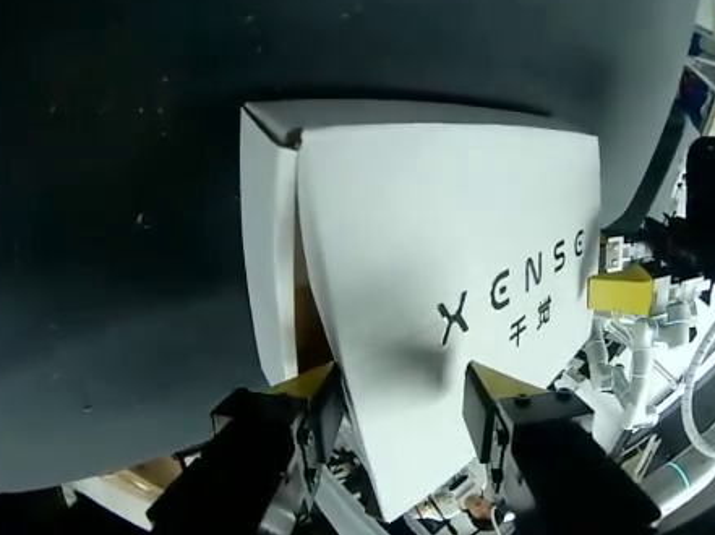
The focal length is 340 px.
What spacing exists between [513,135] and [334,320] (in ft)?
0.34

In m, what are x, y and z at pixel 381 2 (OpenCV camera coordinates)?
(0.005, -0.094, 0.095)

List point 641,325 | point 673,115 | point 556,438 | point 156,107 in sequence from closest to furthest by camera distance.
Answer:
1. point 556,438
2. point 156,107
3. point 673,115
4. point 641,325

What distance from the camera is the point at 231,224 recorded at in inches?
4.91

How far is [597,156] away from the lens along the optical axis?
7.30 inches

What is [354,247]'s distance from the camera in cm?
9.2

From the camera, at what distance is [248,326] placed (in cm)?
16.2

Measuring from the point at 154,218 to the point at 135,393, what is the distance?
0.10 meters

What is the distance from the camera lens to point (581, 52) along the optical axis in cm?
16.4

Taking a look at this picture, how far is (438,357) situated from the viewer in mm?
118

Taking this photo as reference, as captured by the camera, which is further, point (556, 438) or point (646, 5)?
point (646, 5)

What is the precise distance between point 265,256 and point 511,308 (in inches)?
4.20

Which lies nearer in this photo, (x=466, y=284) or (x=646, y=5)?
(x=466, y=284)

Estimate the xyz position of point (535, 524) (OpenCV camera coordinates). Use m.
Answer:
(0.031, 0.049, 0.044)

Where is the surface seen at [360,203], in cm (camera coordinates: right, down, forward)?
(0.1, -1.7, 9.0)

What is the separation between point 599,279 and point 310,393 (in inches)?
8.23

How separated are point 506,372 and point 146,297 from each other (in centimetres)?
16.5

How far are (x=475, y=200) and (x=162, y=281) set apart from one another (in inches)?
4.88

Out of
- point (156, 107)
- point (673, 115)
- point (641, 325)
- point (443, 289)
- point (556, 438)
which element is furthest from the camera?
point (641, 325)

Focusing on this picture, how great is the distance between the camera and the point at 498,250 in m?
0.13

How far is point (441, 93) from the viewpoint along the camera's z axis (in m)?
0.14

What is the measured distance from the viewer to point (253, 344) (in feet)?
0.56

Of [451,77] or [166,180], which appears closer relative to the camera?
[166,180]
